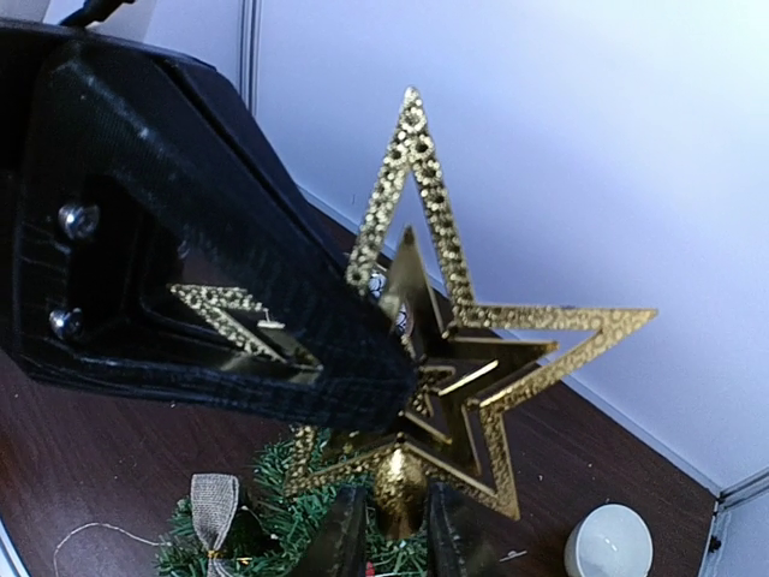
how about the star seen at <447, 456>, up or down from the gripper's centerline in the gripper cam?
Up
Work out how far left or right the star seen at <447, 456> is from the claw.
Right: 1.0 cm
